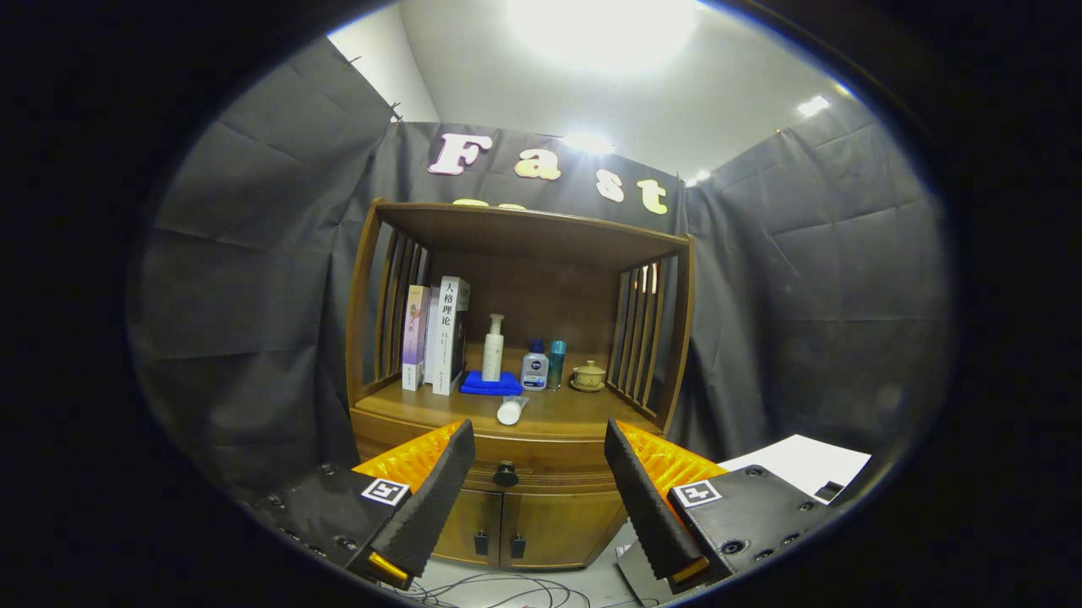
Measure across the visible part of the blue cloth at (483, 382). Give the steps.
Physical span ≈ 12.1 cm
Opposite edges: (462, 382), (519, 384)
Span in pixels = √((519 - 462)² + (384 - 382)²) = 57 px
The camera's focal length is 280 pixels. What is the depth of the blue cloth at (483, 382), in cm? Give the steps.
Depth = focal length · physical span / span in pixels = 280 · 12.1 / 57 = 59.4 cm
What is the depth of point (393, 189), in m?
0.95
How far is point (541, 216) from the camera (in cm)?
40.5
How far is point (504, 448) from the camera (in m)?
0.36
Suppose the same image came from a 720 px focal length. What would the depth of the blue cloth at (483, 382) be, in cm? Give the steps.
Depth = focal length · physical span / span in pixels = 720 · 12.1 / 57 = 152.8 cm
